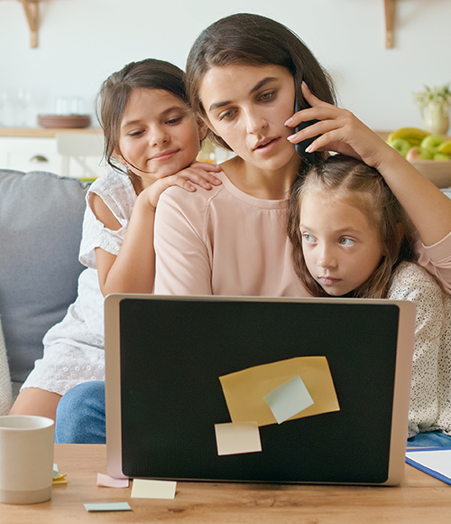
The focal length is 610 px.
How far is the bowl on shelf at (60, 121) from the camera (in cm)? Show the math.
Edges: (37, 121), (91, 121)
Physical size ~ 39.3 cm
Apparent size = 91 - 37 = 54 px
Depth = focal length * physical size / apparent size = 610 * 39.3 / 54 = 443.9 cm
